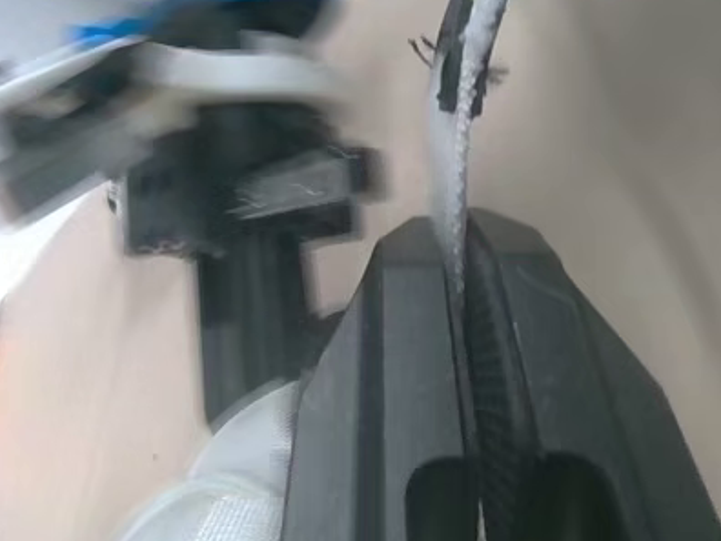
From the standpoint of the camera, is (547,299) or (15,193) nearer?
(547,299)

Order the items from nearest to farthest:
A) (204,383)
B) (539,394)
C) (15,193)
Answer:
(539,394)
(15,193)
(204,383)

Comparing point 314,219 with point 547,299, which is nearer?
point 547,299

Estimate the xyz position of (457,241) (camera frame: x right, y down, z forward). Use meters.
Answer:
(0.011, -0.003, 0.082)

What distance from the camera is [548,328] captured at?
0.067 metres

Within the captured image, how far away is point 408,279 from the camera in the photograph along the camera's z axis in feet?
0.238

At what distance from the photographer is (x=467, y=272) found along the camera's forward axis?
8.0 cm

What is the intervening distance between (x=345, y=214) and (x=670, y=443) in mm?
130

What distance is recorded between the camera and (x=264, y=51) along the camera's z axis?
0.638 feet

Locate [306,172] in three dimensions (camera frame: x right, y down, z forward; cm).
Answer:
(-1.3, -2.5, 18.0)

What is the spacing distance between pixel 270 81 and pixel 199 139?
24mm

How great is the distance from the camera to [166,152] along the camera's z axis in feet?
0.601

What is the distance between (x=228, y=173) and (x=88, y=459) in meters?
0.296

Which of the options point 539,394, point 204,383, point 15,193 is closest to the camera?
point 539,394

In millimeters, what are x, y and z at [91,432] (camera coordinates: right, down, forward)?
(-159, 95, 440)

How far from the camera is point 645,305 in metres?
0.183

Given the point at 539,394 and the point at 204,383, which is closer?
the point at 539,394

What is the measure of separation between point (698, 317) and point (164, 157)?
5.40 inches

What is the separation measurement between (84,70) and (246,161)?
46 millimetres

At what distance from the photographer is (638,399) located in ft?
0.209

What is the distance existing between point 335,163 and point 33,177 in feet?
0.222

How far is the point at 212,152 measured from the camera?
18.8 cm

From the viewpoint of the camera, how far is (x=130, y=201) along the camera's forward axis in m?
0.182
